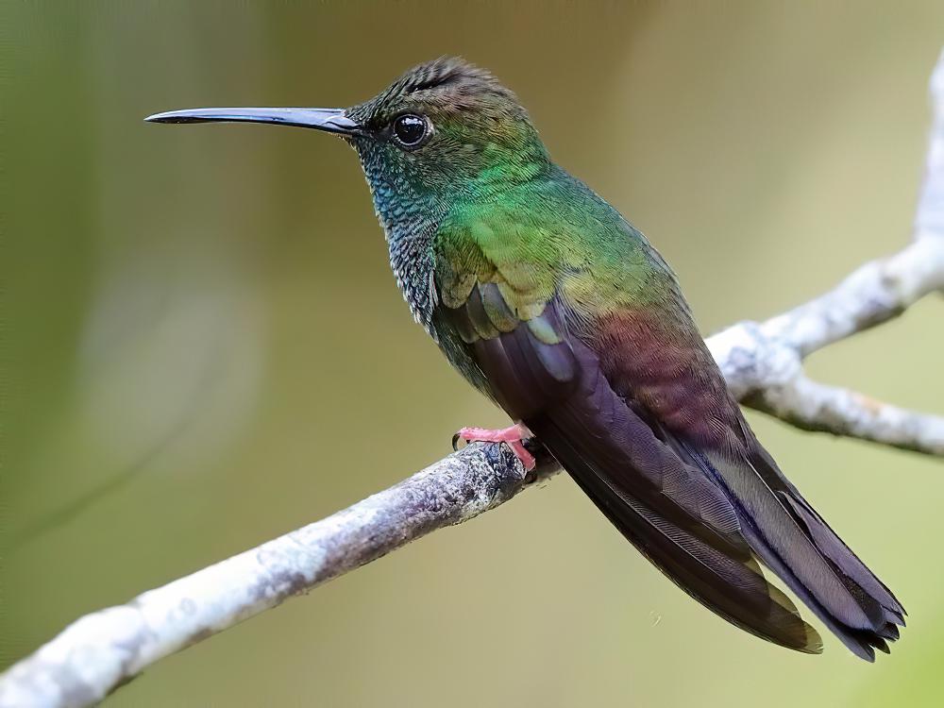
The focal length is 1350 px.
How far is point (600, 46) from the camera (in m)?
0.235
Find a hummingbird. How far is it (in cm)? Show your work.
Position in the image: (588, 352)
Edge pixels: (367, 103), (866, 658)
Span in pixels = √((866 - 367)² + (658 - 103)²) = 746 px
Real span ≈ 9.5 cm
Distance from the camera = focal length · real span / span in pixels = 1350 · 9.5 / 746 = 17.2 cm
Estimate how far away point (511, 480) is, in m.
0.180
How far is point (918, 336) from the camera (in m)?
0.233
